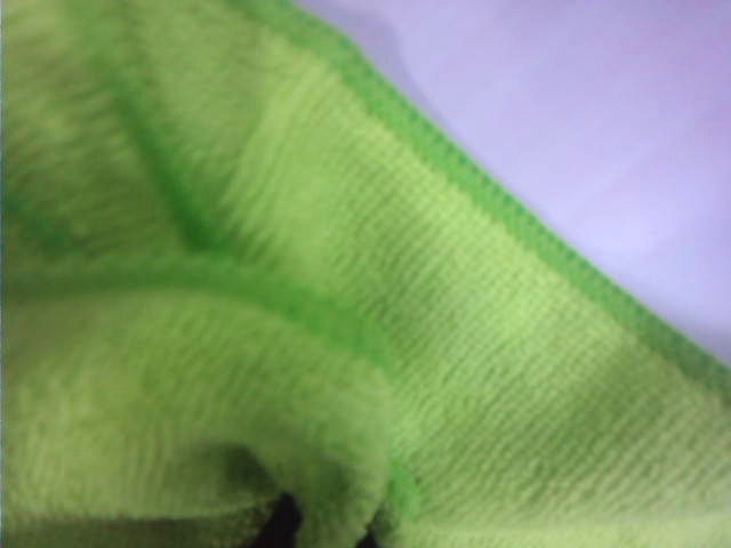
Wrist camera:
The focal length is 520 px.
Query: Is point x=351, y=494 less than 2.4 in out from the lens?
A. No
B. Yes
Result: A. No
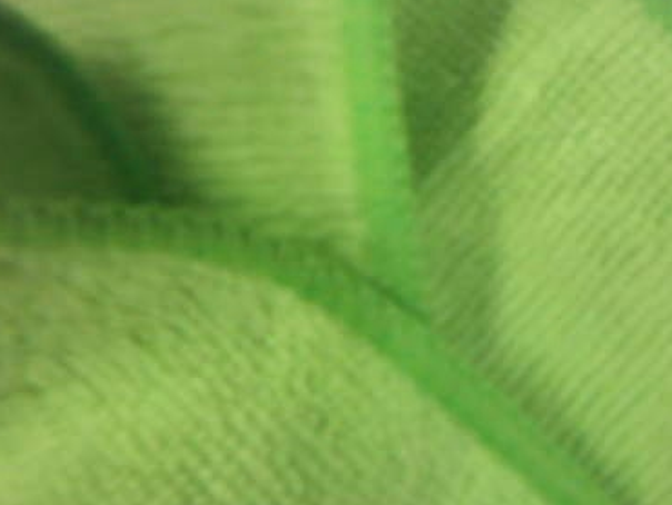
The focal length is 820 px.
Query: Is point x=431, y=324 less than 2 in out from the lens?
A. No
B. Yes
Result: A. No
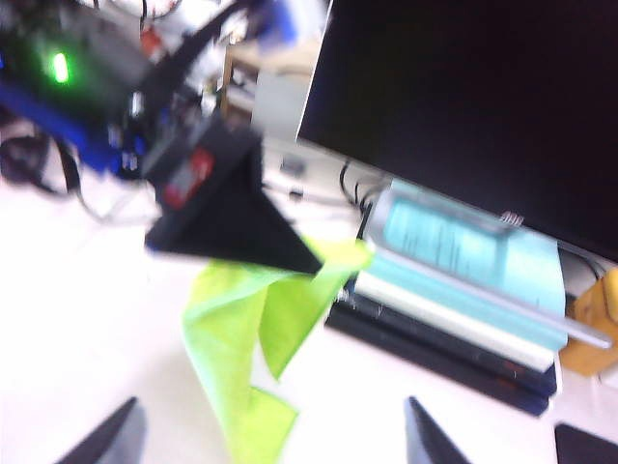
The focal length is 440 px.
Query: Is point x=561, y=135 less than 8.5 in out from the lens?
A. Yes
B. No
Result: B. No
